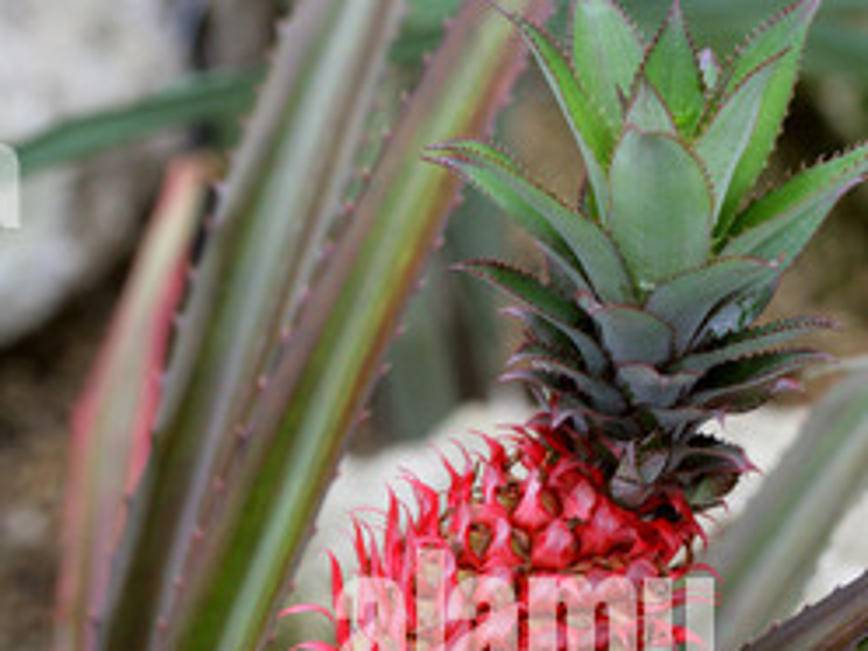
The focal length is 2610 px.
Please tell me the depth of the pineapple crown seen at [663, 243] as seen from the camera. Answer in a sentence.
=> From the viewpoint of this photo, the pineapple crown seen at [663, 243] is 627 mm away.
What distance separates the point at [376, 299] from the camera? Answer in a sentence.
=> The camera sees the point at [376, 299] at a depth of 807 mm.
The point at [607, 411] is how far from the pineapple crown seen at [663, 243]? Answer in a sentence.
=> The point at [607, 411] lies at a distance from the pineapple crown seen at [663, 243] of about 47 mm.
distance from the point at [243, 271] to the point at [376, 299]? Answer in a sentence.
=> The 3D distance between the point at [243, 271] and the point at [376, 299] comes to 69 mm.
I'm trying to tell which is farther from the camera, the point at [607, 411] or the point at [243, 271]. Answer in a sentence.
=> Out of the point at [607, 411] and the point at [243, 271], the one further from the camera is the point at [243, 271].
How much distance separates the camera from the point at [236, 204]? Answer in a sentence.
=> The estimated depth of the point at [236, 204] from the camera is 863 mm.
